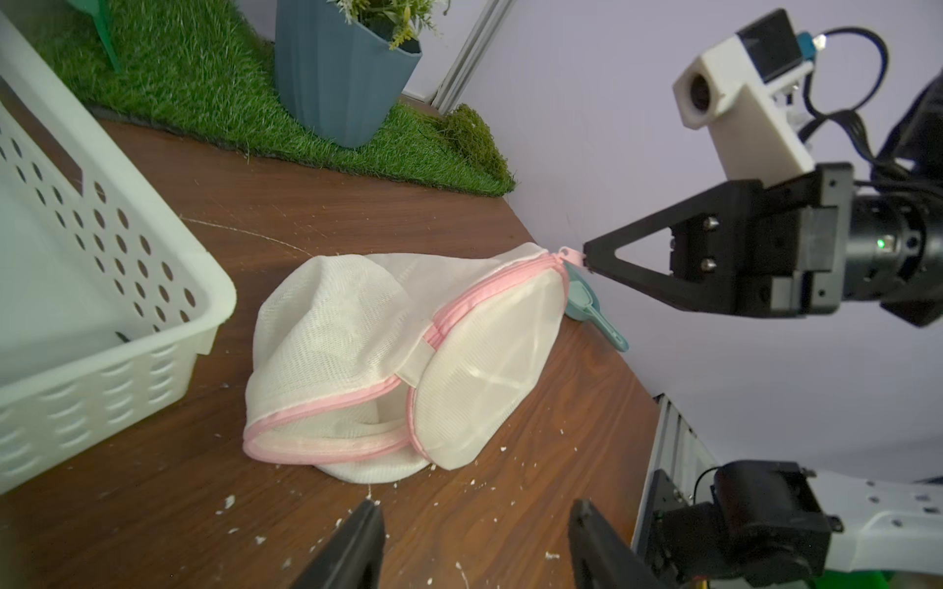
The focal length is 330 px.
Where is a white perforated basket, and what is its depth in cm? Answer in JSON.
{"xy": [109, 275], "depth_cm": 16.6}
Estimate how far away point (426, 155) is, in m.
0.495
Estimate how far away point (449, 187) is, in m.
0.524
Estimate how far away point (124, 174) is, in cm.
14.2
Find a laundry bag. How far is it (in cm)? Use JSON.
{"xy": [401, 346], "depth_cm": 17.3}
